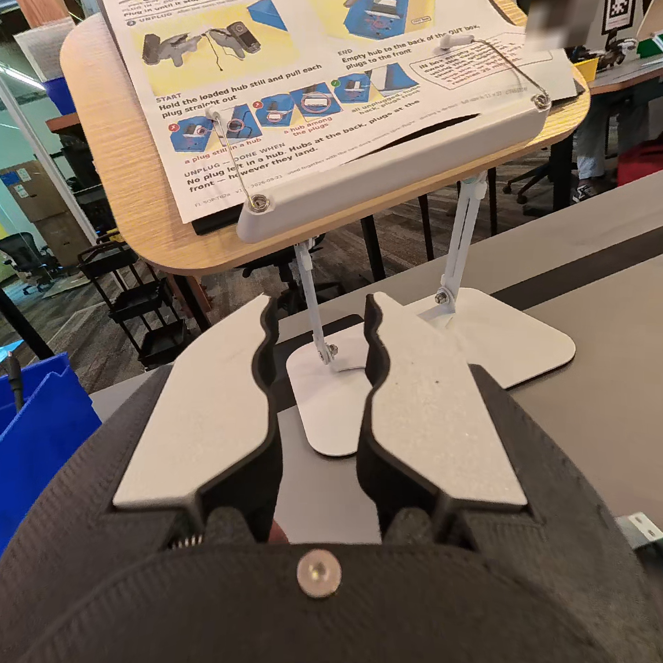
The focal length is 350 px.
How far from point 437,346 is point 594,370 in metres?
0.232

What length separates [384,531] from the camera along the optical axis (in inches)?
7.99

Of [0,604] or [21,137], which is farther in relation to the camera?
[21,137]

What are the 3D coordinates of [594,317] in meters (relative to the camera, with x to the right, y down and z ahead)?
(0.227, -0.012, 0.312)

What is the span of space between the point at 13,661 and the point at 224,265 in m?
0.177

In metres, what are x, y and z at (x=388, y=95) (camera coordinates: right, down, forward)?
(0.039, -0.160, 0.240)

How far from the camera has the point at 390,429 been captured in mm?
75

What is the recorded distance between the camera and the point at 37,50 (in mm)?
1054

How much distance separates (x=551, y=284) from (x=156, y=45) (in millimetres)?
403

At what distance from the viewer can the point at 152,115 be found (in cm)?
22.5

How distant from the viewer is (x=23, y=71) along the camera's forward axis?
3.725 m

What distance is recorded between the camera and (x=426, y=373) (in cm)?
9.0

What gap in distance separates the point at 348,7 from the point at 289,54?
6.8 cm

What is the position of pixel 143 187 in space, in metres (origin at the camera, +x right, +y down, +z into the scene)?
(-0.114, -0.087, 0.210)

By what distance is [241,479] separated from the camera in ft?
0.219

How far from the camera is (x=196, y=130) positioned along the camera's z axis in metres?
0.224

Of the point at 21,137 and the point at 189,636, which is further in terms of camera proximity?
the point at 21,137

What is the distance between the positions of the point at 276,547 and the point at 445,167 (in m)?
0.235

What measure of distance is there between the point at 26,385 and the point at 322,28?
375mm

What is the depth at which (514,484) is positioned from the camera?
65mm
